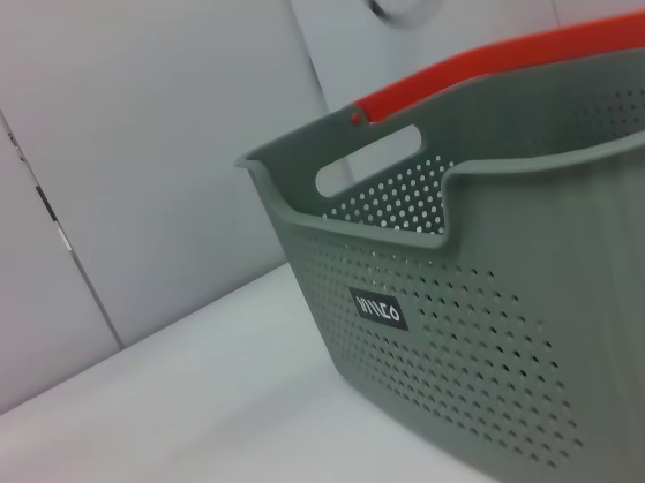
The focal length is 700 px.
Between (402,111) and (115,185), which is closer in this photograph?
(402,111)

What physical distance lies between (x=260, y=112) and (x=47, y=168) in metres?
0.267

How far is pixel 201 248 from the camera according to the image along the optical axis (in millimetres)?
889

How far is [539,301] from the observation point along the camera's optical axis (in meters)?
0.288

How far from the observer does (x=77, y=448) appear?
2.102 ft

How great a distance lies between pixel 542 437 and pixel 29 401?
25.32 inches

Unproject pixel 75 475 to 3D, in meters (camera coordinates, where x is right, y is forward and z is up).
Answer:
(-0.208, 0.594, -0.197)

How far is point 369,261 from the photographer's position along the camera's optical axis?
39.2 cm

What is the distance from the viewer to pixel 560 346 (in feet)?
0.956

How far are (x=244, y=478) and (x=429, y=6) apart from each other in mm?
465

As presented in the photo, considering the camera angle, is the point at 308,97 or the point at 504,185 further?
the point at 308,97

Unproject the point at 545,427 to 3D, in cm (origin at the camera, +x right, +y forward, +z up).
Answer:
(10.3, 32.7, -8.6)

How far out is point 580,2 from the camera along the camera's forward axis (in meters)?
0.538

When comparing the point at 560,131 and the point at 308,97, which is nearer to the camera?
the point at 560,131

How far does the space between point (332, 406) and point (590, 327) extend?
0.985 ft

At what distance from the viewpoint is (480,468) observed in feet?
1.333

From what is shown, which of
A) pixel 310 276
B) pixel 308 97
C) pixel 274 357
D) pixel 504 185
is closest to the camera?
pixel 504 185

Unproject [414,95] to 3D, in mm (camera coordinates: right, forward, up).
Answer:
(81, 617, 129)

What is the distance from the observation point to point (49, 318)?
0.826m

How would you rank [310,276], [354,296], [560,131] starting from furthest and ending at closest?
1. [560,131]
2. [310,276]
3. [354,296]

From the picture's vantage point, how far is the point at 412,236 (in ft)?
1.104

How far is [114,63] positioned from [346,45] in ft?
0.896
